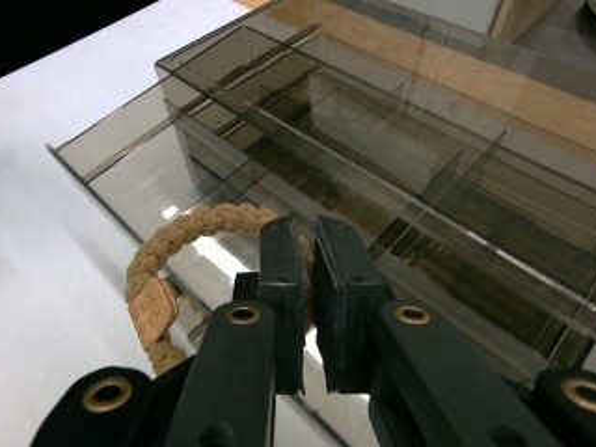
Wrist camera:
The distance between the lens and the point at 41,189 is 30.6 centimeters.
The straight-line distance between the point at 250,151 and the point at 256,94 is 7.9 centimeters.
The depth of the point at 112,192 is 30.1 centimeters.
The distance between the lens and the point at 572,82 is 21.5 centimeters.
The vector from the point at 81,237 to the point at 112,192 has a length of 4.3 centimeters.
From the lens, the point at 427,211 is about 15.0 centimeters away.
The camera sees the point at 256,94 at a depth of 25.8 centimeters.
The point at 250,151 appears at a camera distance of 19.6 centimeters.
